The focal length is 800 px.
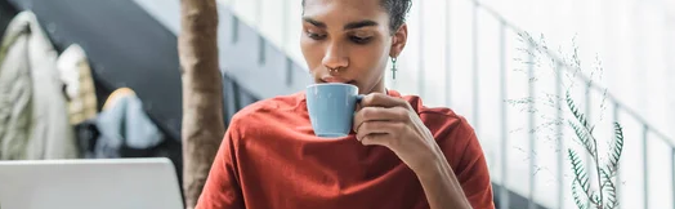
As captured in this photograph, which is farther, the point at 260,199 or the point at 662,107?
the point at 662,107

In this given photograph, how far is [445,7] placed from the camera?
327 centimetres

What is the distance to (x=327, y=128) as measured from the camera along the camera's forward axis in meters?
0.95

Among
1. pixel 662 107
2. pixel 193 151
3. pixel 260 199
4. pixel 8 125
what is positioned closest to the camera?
pixel 260 199

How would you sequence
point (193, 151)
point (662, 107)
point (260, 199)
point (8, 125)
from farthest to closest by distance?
1. point (8, 125)
2. point (662, 107)
3. point (193, 151)
4. point (260, 199)

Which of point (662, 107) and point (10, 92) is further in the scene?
point (10, 92)

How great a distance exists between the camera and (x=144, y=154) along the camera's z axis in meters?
3.61

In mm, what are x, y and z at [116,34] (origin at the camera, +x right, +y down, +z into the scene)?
(-1025, -326, 3700)

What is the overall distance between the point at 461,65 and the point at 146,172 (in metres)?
2.10

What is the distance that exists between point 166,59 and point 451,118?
8.79ft

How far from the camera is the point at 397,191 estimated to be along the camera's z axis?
1141 millimetres

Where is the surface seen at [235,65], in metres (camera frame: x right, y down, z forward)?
(-0.46, -0.18, 3.61)

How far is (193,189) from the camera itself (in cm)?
231

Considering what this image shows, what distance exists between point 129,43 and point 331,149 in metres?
2.73

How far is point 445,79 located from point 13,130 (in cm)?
185

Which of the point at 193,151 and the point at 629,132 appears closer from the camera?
the point at 193,151

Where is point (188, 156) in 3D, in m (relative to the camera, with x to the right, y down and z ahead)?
(-0.44, 0.15, 2.36)

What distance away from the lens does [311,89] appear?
0.96 meters

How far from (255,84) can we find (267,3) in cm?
38

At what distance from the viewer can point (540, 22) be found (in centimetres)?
280

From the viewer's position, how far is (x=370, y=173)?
45.3 inches

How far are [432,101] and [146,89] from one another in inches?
52.4

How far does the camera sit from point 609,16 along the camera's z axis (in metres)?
2.93
